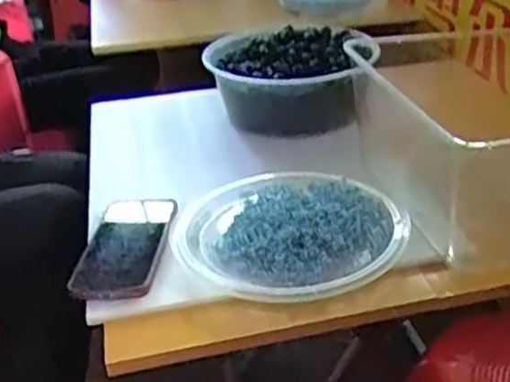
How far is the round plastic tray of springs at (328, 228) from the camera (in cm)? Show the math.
Opposite edges: (172, 235), (410, 235)
Actual size ≈ 24.4 cm
Apparent size = 410 − 172 = 238 px
Focal length ≈ 720 px
Depth = focal length × actual size / apparent size = 720 × 24.4 / 238 = 73.8 cm
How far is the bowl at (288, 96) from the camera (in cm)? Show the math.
Opposite edges: (206, 68), (356, 69)
Actual size ≈ 20.4 cm
Apparent size = √((356 − 206)² + (69 − 68)²) = 150 px
Depth = focal length × actual size / apparent size = 720 × 20.4 / 150 = 97.9 cm
